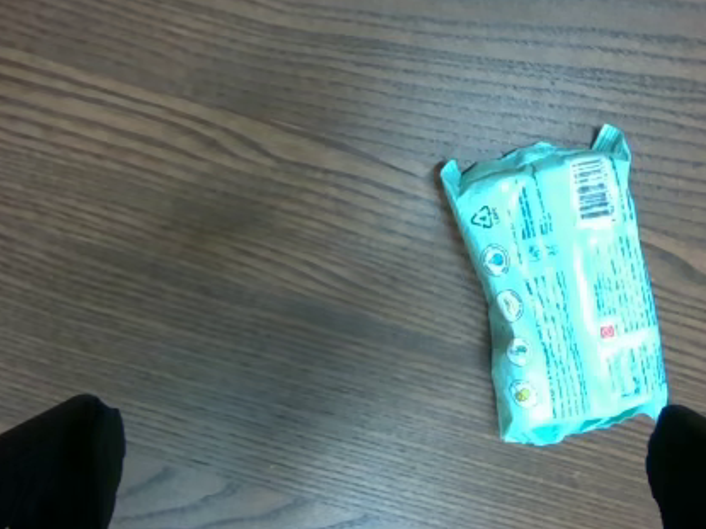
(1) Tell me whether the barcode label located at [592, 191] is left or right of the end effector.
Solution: Right!
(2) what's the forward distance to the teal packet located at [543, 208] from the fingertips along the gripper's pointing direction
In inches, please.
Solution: 5.3 inches ahead.
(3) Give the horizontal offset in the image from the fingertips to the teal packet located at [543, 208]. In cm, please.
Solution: Something like 6.6 centimetres to the right.
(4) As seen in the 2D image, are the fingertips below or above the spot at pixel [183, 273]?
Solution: The fingertips appear below the spot at pixel [183, 273] in the 2D image.
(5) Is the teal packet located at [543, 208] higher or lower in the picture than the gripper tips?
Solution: The teal packet located at [543, 208] is higher in the picture.
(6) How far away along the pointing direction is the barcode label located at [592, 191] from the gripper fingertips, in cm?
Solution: Still 13.9 centimetres.
